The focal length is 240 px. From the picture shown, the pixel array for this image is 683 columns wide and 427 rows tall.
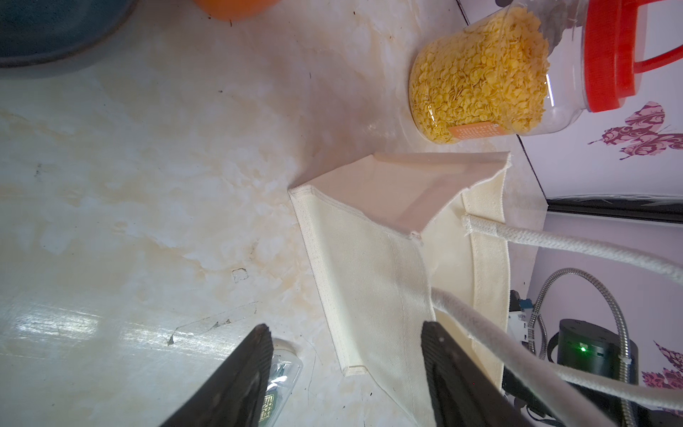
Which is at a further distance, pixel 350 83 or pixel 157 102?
pixel 350 83

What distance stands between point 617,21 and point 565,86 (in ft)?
0.160

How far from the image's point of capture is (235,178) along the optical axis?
8.24 inches

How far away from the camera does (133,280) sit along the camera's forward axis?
17.4 cm

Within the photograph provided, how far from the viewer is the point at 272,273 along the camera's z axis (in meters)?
0.235

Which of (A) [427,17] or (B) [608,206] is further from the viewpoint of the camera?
(B) [608,206]

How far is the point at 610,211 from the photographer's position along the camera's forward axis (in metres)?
0.704

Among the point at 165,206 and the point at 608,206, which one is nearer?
the point at 165,206

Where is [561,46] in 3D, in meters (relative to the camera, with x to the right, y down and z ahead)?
(0.197, -0.134, 0.215)

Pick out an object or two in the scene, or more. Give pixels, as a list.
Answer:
- canvas bag (370, 277)

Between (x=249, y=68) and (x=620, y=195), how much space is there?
985 mm

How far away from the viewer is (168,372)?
19.1cm

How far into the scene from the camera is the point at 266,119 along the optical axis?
0.222 metres

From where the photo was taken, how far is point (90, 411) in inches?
6.54

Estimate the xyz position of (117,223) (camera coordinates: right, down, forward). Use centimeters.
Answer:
(-15.8, 1.2, 16.7)

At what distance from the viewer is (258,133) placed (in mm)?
218

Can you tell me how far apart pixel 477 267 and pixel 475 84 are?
7.28 inches

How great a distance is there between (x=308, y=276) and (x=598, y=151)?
0.756 meters
